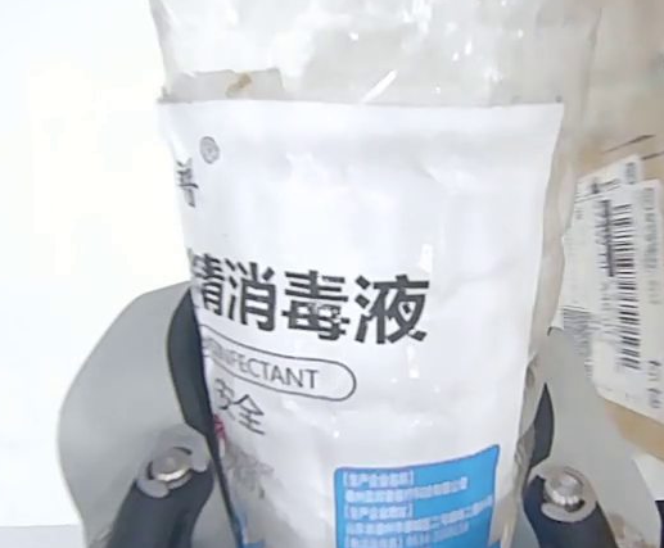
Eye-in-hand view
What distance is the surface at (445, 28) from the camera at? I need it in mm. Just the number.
70
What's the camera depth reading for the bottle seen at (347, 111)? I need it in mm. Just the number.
69
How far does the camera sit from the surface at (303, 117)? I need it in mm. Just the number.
70
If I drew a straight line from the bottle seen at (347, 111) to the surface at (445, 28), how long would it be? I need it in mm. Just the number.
15
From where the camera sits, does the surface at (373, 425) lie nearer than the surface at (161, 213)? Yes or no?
yes
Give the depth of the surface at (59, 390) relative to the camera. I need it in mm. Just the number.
312
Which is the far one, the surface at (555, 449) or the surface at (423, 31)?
surface at (555, 449)
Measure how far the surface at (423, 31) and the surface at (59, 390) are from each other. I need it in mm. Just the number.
296
